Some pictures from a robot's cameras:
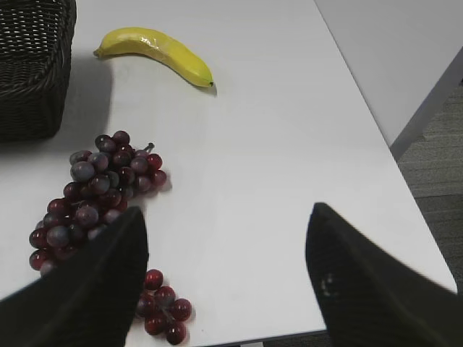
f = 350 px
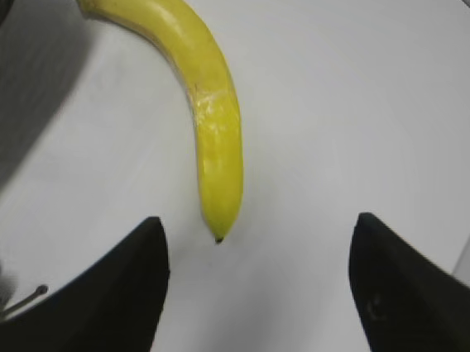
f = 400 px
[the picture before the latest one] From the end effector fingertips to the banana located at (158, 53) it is 44 centimeters.
